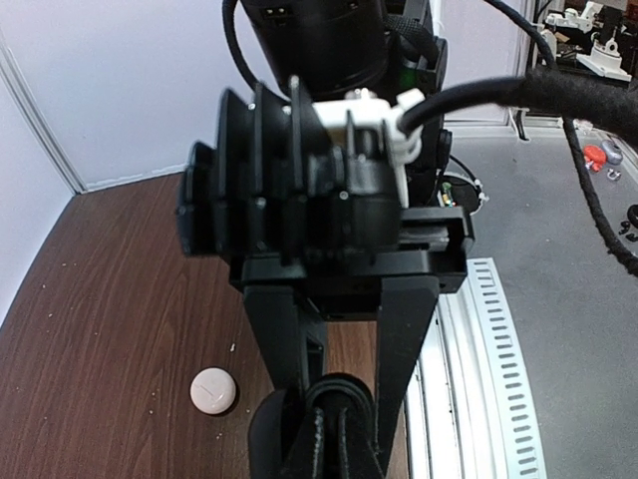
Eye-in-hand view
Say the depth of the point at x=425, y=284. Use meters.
Approx. 0.107 meters.
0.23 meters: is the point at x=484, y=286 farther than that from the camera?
Yes.
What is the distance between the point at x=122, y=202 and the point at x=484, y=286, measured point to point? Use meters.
Approx. 0.651 meters.
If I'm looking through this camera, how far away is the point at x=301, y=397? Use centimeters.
Approx. 10.3 centimeters.
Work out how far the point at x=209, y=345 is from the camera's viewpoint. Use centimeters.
Approx. 36.2 centimeters.
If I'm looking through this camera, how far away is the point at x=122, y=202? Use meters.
Approx. 0.584 meters.
